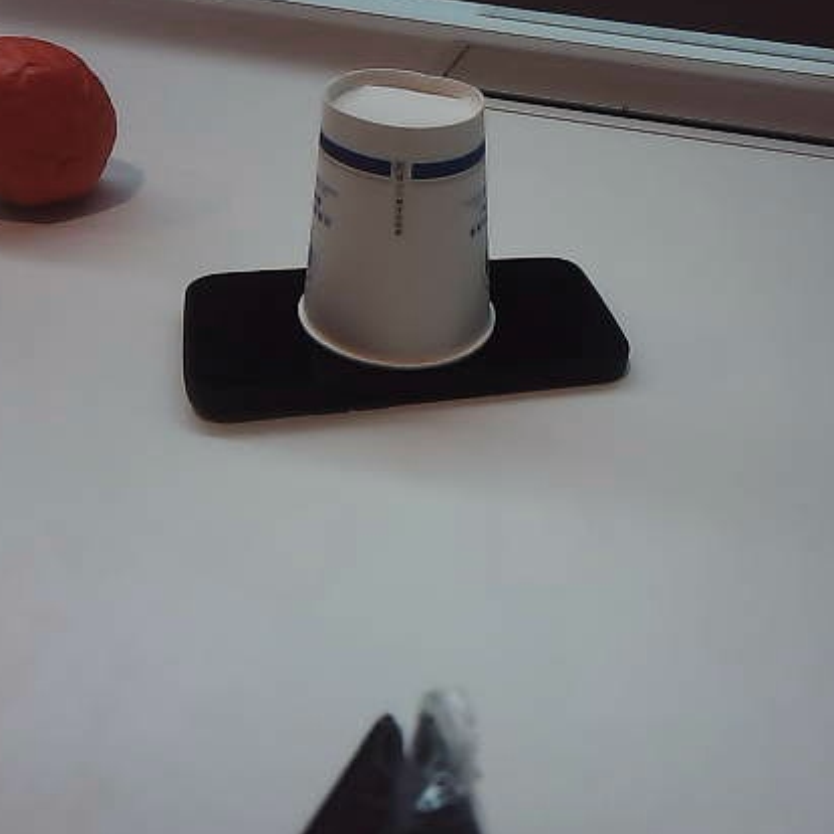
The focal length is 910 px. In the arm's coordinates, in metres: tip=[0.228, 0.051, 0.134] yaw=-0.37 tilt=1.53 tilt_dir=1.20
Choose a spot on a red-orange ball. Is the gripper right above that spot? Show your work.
Red-orange ball: at (23, 119)
Going straight down, the gripper lands: below the picture
Gap right in the picture ≈ -0.194 m
Gap up in the picture ≈ 0.314 m
Picture right, in the arm's axes = (cos(yaw), sin(yaw)) = (cos(-0.37), sin(-0.37)) = (0.932, -0.362)
Picture up, in the arm's axes = (-sin(yaw), cos(yaw)) = (0.362, 0.932)
Move = gap right × picture right + gap up × picture up = -0.194 × (0.932, -0.362) + 0.314 × (0.362, 0.932) = (-0.067, 0.363) m
Target = tip + move = (0.228, 0.051) + (-0.067, 0.363) = (0.161, 0.414) m
Length of the move = √((-0.067)² + 0.363²) = 0.369 m
Lined up (within 0.02 m)? 0.369 ≥ 0.02, so no
